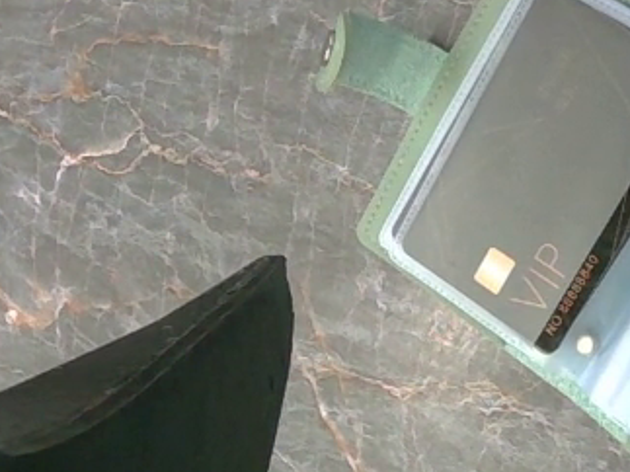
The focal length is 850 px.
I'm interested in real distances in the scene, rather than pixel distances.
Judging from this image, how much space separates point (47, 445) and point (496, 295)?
0.543ft

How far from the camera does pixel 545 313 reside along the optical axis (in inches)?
8.67

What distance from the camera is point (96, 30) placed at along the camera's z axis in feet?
1.066

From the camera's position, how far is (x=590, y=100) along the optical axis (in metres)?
0.209

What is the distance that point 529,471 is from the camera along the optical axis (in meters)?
0.238

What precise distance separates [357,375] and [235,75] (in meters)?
0.107

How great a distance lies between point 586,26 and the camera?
0.209 metres

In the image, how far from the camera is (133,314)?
0.322 meters

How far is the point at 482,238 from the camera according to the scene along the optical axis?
0.229 meters

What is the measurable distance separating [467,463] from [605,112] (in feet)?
0.365

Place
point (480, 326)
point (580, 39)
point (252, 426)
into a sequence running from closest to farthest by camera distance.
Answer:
point (252, 426) < point (580, 39) < point (480, 326)

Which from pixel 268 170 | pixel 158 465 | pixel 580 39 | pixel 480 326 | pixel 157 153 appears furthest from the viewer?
pixel 157 153

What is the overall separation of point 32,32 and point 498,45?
196 millimetres

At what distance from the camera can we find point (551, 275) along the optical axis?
0.717 feet

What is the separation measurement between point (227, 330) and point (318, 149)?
160 mm

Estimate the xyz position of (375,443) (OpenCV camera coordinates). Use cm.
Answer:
(2.0, 6.4, 26.7)

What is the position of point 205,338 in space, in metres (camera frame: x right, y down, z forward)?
(-0.013, 0.013, 0.112)

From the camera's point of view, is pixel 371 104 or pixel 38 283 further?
pixel 38 283

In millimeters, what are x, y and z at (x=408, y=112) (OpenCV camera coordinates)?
(28, -37, 253)

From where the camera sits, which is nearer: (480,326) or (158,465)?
(158,465)

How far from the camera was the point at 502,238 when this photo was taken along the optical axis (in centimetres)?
22.6

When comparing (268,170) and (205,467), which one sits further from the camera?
(268,170)

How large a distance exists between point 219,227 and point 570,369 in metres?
0.131
